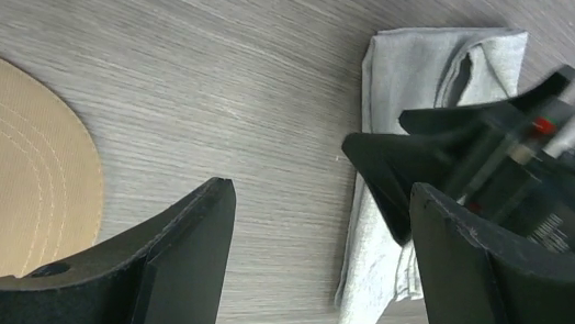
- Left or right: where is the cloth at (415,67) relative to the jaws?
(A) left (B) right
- B
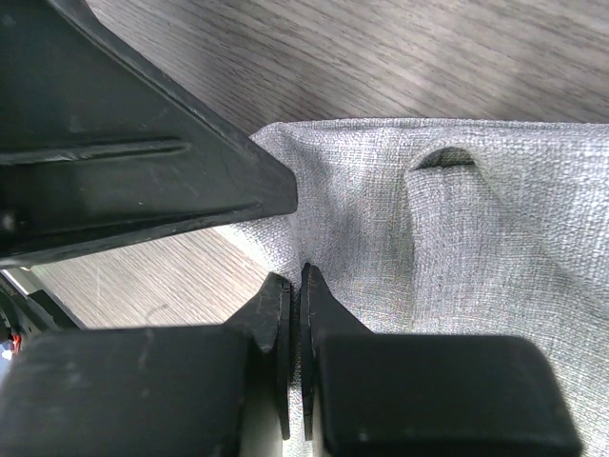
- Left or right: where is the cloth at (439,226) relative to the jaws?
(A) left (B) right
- B
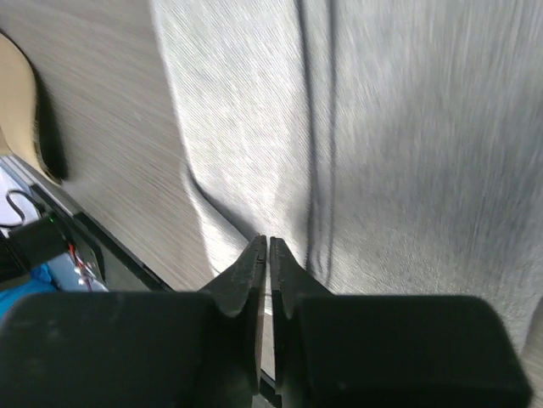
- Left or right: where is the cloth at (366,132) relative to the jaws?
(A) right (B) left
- A
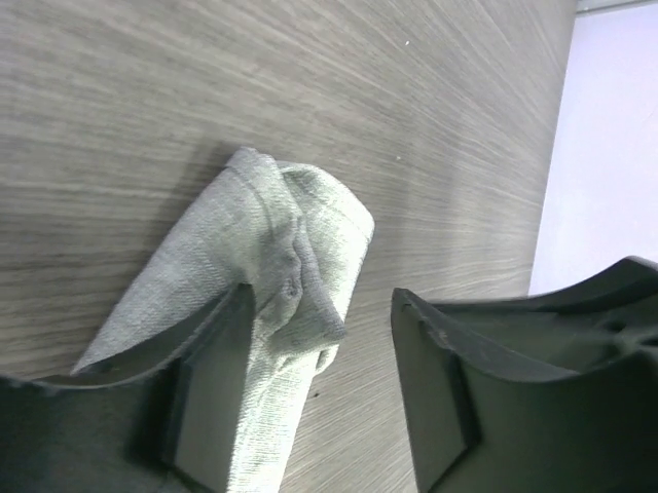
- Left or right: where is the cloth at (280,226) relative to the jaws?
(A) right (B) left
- B
